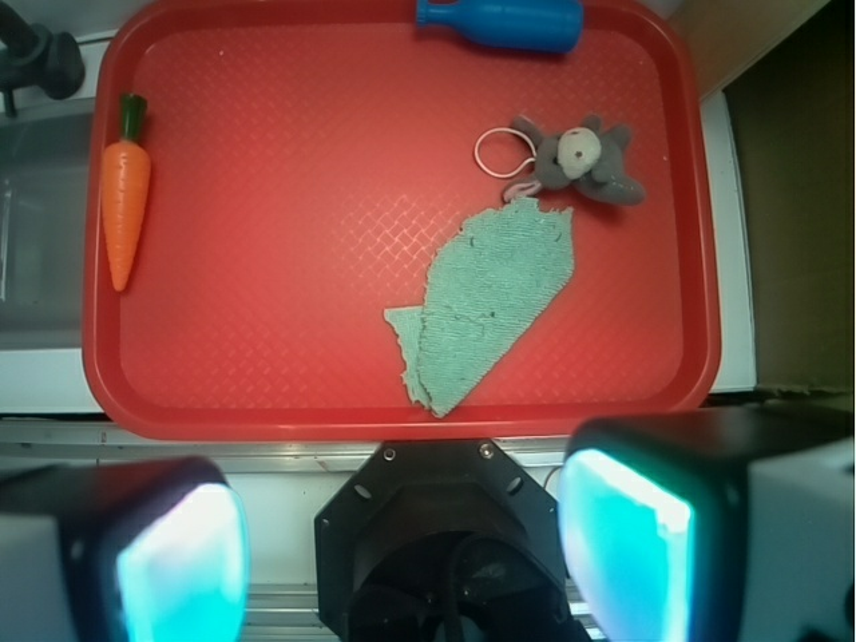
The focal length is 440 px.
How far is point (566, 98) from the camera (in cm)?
30.4
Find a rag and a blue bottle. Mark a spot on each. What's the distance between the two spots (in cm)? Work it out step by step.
Rag: pixel (487, 293), depth ≈ 29.1 cm
Blue bottle: pixel (502, 23), depth ≈ 28.2 cm
Gap in the image plane ≈ 18.0 cm
Depth gap = 29.1 - 28.2 = 0.9 cm
Distance = √(gap in the image plane² + depth gap²) = √(18.0² + 0.9²) = 18.0 cm
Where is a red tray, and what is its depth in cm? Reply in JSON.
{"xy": [269, 375], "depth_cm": 29.1}
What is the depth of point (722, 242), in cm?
30.5
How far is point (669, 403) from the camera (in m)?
0.28
